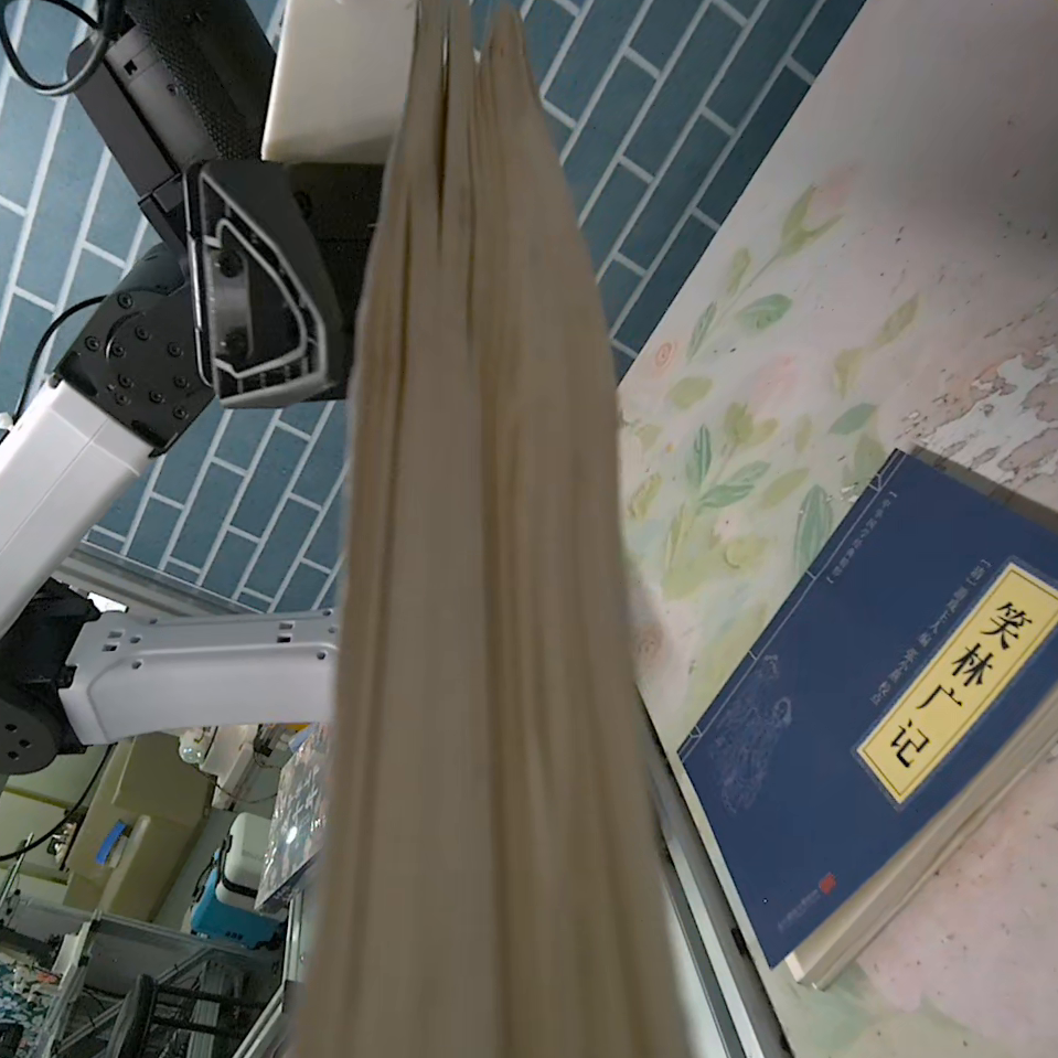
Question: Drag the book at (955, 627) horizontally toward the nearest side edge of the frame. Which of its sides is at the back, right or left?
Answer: left

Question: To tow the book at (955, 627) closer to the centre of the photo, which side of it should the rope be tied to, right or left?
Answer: left

